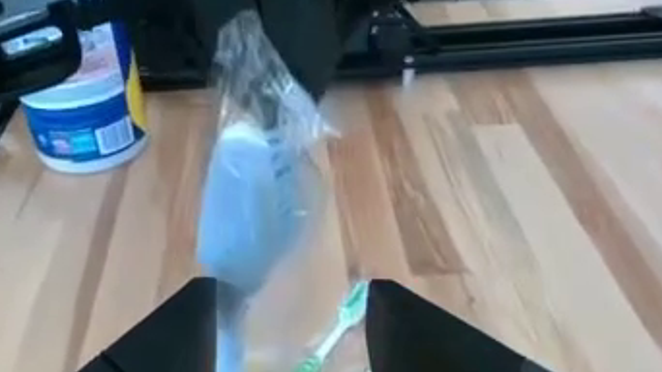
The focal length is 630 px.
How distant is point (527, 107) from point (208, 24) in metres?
0.553

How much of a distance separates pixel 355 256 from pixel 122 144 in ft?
0.760

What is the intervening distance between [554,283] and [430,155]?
16.4cm

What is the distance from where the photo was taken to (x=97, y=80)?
1.622 ft

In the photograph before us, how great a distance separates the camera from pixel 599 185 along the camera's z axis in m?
0.538

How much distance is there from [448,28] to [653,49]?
0.675 ft

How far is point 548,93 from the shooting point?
25.65 inches

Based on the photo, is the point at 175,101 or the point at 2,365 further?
the point at 175,101

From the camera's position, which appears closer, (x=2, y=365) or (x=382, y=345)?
(x=382, y=345)

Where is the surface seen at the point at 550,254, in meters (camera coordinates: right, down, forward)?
(0.152, 0.049, 0.471)

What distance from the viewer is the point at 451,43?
710 millimetres

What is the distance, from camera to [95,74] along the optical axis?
490mm

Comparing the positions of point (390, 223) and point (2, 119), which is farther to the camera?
point (2, 119)

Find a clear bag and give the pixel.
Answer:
[248, 214]

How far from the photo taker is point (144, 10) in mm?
159

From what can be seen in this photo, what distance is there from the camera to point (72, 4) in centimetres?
17.1

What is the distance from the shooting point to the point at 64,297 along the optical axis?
16.68 inches

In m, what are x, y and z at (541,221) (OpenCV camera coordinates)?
(0.154, 0.027, 0.499)
